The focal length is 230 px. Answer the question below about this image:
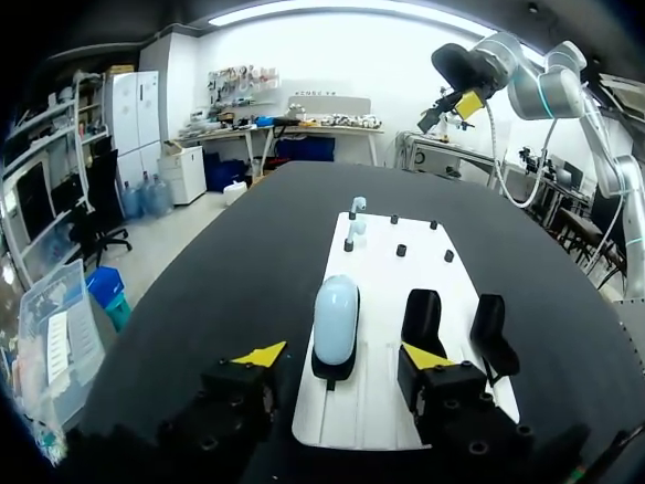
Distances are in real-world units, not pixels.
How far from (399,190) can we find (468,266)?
0.871 ft

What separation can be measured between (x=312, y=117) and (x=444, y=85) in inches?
68.90

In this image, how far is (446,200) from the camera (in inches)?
17.41

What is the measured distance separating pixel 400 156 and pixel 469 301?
2628mm

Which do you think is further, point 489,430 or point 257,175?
point 257,175

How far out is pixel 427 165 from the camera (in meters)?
2.74

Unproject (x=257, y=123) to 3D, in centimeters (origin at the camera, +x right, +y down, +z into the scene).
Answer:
(-78.6, -139.8, 242.5)

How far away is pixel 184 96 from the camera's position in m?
2.53

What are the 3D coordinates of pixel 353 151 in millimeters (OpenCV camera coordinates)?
(386, -1177, 2860)

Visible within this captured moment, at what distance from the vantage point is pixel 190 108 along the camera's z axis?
2.73 metres

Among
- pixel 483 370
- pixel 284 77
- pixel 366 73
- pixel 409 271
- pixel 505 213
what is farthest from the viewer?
pixel 284 77

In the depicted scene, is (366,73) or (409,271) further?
(366,73)

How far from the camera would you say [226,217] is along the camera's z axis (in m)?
0.35

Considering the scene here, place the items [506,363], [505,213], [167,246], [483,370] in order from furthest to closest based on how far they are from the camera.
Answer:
[167,246] > [505,213] > [483,370] > [506,363]

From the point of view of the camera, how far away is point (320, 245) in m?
0.28

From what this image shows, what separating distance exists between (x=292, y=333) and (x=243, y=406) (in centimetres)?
11.6

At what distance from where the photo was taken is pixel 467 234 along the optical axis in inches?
12.52

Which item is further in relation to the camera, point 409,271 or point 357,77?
point 357,77

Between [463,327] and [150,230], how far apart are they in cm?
259.2

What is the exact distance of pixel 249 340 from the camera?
16.7cm

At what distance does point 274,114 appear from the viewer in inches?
108.46

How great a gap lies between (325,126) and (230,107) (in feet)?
5.22

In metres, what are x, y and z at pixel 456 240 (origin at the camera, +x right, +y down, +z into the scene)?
(0.195, -0.005, 0.301)
